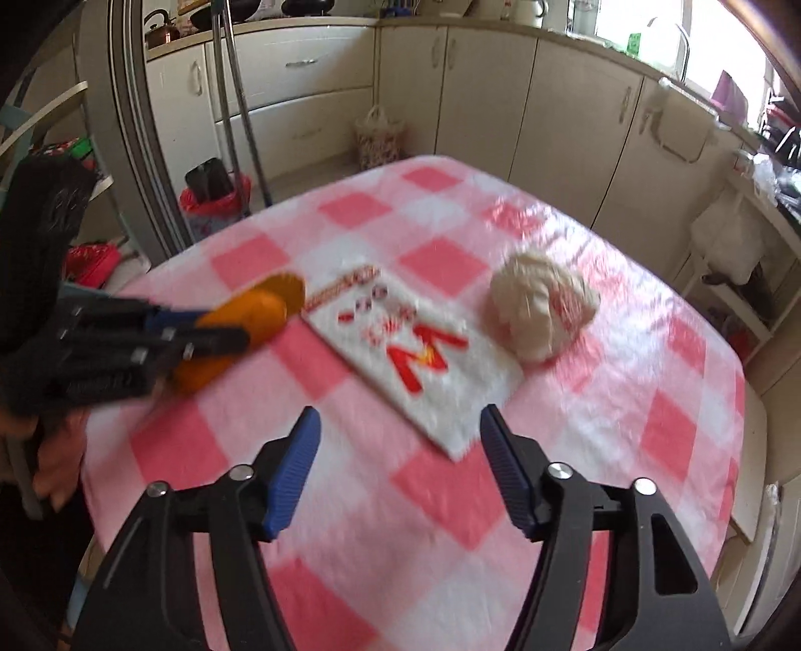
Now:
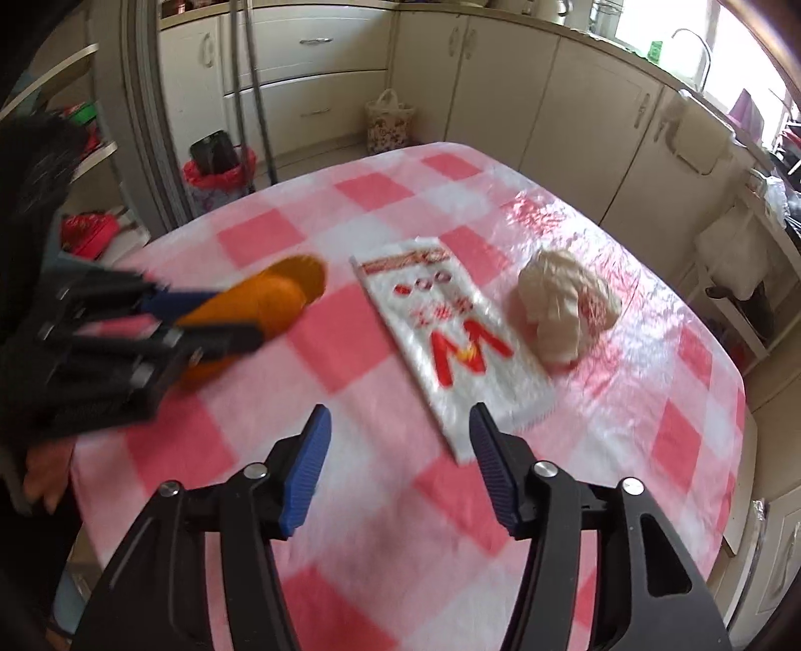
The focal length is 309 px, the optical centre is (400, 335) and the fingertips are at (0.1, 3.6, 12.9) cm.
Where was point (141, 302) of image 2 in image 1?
[144, 323]
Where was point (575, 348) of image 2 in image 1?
[549, 345]
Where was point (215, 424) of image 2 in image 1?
[209, 427]
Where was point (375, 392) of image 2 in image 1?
[353, 396]
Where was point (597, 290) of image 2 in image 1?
[571, 287]
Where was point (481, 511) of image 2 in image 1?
[458, 506]
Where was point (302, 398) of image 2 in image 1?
[287, 403]
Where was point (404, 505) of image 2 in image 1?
[381, 500]
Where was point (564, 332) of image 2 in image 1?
[536, 330]
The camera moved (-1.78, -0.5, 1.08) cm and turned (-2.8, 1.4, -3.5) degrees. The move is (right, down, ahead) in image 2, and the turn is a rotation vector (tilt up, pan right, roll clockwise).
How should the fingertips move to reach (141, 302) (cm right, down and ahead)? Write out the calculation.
Match in image 1: (144, 323)
Lens distortion: too large to triangulate
Depth by eye ≈ 11.4 cm
Right of the camera ≈ -13.1 cm
Down from the camera ≈ -1.7 cm
From the fingertips = (right, down, depth) − fingertips = (-13.1, -1.7, 11.4) − (0.1, 3.6, 12.9) = (-13.2, -5.3, -1.5) cm
Would closing now pinch that exact spot? no
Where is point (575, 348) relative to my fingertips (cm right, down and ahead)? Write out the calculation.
Match in image 1: (549, 345)
Lens distortion: too large to triangulate
Depth by eye ≈ 15.3 cm
Right of the camera ≈ 9.8 cm
Down from the camera ≈ 0.7 cm
From the fingertips = (right, down, depth) − fingertips = (9.8, 0.7, 15.3) − (0.1, 3.6, 12.9) = (9.7, -2.9, 2.4) cm
Would closing now pinch that exact spot? no
